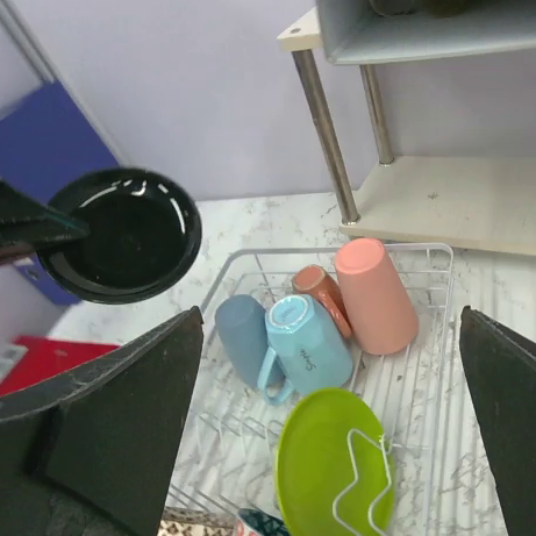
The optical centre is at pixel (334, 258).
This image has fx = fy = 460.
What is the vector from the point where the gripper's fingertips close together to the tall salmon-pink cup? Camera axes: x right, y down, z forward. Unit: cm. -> (5.6, 4.6, 37.8)
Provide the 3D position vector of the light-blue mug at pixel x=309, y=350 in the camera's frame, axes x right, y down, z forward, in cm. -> (-2.7, 10.0, 49.2)
